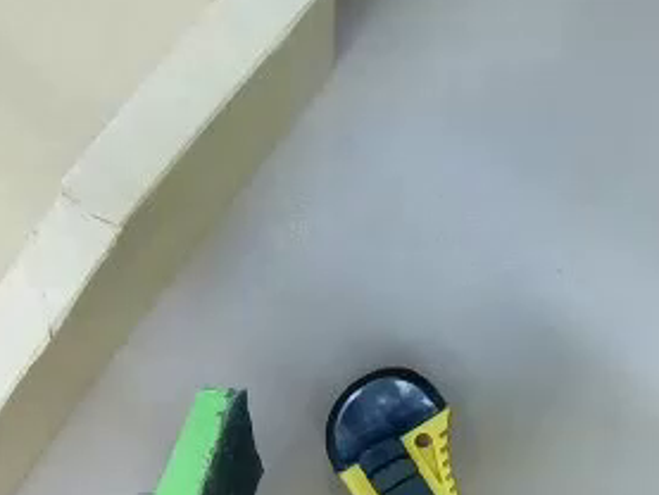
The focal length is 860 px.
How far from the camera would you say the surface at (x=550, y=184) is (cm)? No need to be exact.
26 cm
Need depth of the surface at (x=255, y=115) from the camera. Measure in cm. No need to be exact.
21 cm
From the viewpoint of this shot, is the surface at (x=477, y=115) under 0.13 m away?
no
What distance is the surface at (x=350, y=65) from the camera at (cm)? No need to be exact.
26 cm
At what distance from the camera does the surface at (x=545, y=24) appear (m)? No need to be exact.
0.26 m
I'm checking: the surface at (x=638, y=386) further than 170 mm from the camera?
yes
